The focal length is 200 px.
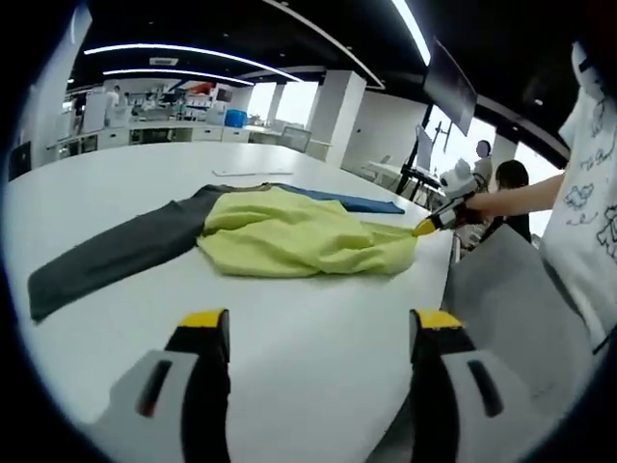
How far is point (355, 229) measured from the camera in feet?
1.18

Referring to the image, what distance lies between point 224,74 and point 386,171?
6339 millimetres

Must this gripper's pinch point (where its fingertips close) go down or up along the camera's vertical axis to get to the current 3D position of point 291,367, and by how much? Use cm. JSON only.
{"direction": "down", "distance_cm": 6.9}

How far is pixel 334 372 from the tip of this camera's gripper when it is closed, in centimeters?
8.2

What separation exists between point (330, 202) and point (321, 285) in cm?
26.1

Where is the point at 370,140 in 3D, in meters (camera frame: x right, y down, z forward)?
(1.359, -2.220, 4.745)

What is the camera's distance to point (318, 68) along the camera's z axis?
154.61 inches

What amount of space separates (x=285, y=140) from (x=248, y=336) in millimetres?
3000

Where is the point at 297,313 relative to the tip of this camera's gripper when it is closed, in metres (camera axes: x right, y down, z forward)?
(-0.019, 0.040, 0.077)

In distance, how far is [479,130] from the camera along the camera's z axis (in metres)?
3.02

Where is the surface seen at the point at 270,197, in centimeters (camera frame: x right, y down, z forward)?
(-9.9, -6.3, 41.7)

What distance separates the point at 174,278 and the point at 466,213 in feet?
1.73

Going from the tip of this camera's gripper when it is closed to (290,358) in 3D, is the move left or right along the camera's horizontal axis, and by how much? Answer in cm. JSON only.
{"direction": "left", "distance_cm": 2.1}

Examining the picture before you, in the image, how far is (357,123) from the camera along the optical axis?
4816 millimetres

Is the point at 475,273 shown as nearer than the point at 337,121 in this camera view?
Yes

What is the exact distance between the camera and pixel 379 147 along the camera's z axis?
4670 millimetres

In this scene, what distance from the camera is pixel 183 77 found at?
4048 millimetres

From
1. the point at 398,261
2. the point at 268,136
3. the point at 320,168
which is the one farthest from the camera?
the point at 268,136

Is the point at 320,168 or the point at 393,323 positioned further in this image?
the point at 320,168

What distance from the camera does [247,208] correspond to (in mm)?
334

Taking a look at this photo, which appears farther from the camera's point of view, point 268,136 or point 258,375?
point 268,136

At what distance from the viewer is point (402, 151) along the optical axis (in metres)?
4.41

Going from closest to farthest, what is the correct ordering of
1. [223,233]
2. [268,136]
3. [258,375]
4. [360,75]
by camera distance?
[258,375] < [223,233] < [268,136] < [360,75]

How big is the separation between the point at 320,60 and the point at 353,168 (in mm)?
2938

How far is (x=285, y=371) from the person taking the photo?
137 mm

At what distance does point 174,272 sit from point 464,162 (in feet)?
1.81

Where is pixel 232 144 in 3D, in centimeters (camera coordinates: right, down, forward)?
(-47.0, -46.1, 99.3)
